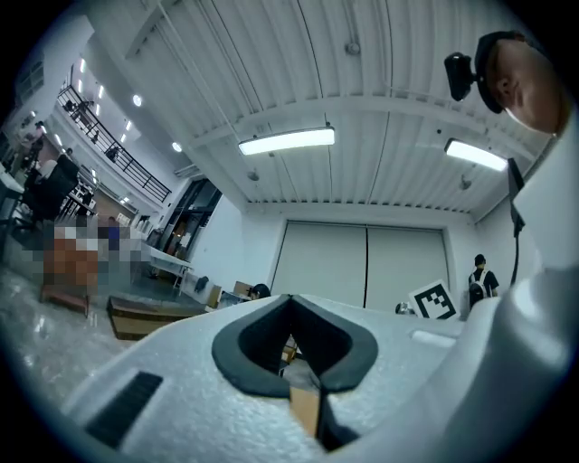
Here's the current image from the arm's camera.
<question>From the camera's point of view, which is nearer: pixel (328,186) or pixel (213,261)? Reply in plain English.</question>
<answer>The nearer to the camera, of pixel (328,186) and pixel (213,261), is pixel (328,186).</answer>
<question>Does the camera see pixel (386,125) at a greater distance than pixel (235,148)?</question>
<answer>No.</answer>
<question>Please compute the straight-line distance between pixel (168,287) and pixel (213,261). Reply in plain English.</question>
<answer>Going straight from pixel (168,287) to pixel (213,261) covers 1.27 metres.</answer>
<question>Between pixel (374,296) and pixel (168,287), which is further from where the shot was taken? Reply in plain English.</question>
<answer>When pixel (168,287) and pixel (374,296) are compared by camera distance, the farther is pixel (168,287).</answer>
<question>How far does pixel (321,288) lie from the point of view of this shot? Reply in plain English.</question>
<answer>Pixel (321,288) has a depth from the camera of 2.30 metres.</answer>
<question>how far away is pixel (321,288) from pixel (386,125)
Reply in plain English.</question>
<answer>Taking depth into account, pixel (386,125) and pixel (321,288) are 2.62 metres apart.</answer>
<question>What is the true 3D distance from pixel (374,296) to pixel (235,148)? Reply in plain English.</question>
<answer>Measured point to point, pixel (374,296) and pixel (235,148) are 3.42 metres apart.</answer>
